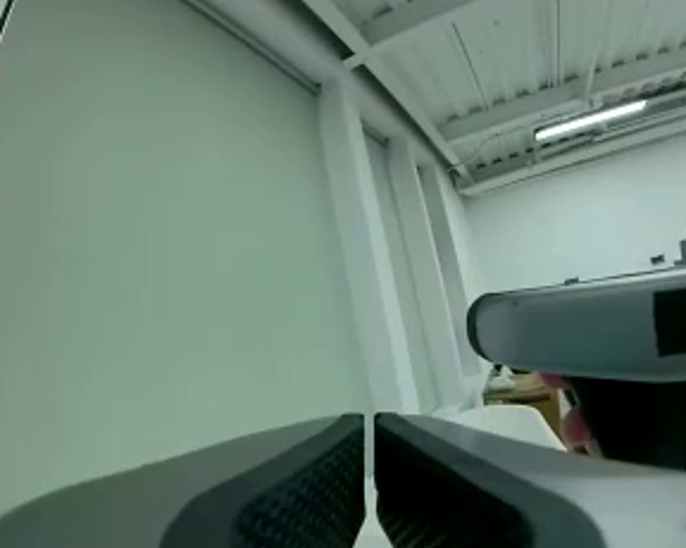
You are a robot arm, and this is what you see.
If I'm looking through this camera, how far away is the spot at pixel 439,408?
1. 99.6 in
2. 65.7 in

1.

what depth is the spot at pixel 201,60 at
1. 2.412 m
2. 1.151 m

2.

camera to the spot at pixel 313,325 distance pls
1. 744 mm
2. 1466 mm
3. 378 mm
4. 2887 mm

2.

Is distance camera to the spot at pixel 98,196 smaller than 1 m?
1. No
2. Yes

2.

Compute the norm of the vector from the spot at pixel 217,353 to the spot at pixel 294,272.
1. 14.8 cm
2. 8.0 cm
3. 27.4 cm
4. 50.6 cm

4.

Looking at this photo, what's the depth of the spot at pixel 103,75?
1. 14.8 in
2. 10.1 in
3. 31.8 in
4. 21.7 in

3.

